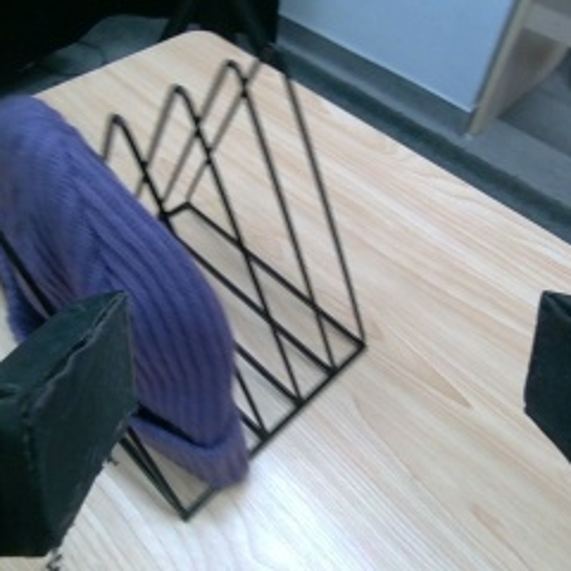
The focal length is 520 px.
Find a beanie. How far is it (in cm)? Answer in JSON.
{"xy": [105, 274], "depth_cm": 19.6}
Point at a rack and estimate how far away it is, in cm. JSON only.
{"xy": [260, 224], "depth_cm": 41.6}
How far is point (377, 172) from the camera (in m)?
0.462
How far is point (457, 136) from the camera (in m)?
1.427
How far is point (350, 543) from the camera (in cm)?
27.9
